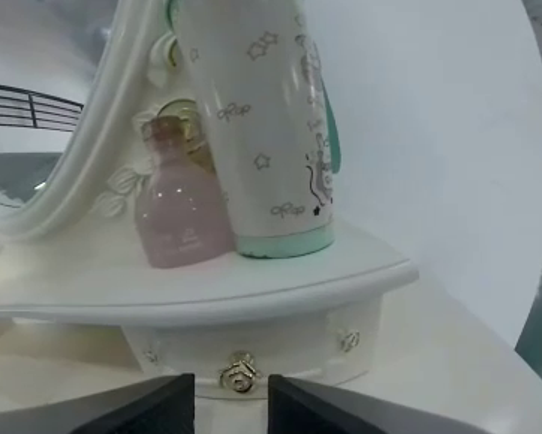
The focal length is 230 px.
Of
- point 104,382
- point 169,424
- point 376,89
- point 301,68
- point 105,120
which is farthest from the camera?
point 376,89

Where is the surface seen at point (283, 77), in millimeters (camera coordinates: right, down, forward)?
(8, -67, 107)

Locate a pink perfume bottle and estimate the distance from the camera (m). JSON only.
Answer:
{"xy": [178, 214], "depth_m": 0.140}

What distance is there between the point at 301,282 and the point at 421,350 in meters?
0.160

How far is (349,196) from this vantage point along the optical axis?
0.222 meters

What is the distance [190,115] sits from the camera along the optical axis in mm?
186

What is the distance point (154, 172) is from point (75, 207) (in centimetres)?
14.7

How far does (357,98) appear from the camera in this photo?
20.8 cm

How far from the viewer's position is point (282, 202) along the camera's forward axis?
0.390 feet

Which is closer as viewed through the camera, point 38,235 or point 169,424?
point 169,424

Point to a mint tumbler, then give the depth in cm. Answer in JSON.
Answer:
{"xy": [250, 104], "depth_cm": 10.7}

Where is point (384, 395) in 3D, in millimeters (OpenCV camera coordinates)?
(84, 116, 120)

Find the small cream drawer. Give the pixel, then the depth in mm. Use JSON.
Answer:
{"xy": [306, 343], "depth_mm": 111}

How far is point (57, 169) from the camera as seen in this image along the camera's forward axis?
0.607 ft

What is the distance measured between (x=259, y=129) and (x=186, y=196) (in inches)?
2.52

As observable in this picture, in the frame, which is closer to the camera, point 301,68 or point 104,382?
point 301,68

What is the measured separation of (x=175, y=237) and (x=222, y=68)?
0.101 m

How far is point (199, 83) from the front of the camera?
11.6cm

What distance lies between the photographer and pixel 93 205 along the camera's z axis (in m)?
0.208

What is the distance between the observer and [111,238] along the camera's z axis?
8.49 inches
